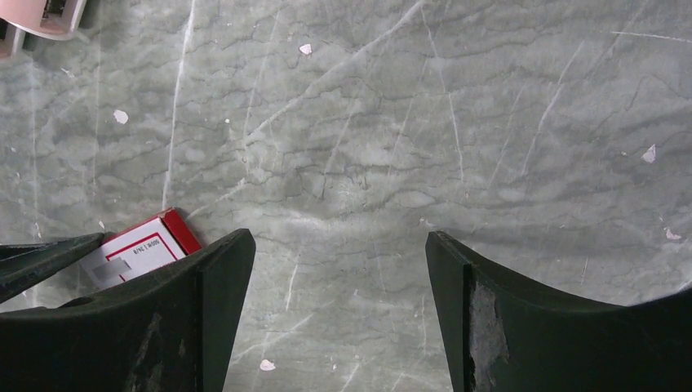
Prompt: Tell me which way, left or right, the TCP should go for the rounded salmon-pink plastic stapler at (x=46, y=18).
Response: Left.

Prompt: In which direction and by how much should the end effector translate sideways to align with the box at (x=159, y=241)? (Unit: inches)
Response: 3.6 in left.

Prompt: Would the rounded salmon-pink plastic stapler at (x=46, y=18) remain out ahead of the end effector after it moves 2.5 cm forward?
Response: Yes.

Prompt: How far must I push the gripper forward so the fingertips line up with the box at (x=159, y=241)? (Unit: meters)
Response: 0.014 m.

